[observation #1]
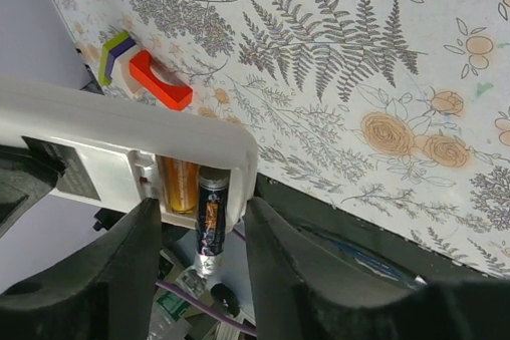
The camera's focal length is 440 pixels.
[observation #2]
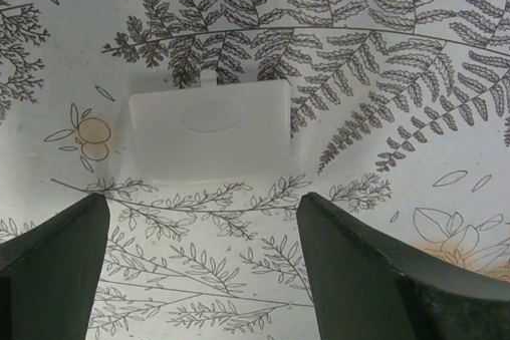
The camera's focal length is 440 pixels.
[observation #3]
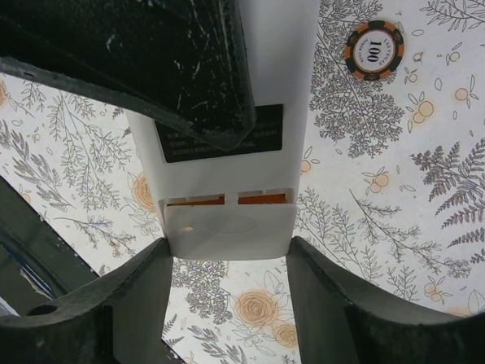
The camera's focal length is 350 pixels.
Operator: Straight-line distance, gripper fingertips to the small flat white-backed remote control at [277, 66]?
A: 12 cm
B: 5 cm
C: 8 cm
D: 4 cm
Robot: C
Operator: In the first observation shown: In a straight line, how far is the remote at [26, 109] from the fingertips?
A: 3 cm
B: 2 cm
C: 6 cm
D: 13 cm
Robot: C
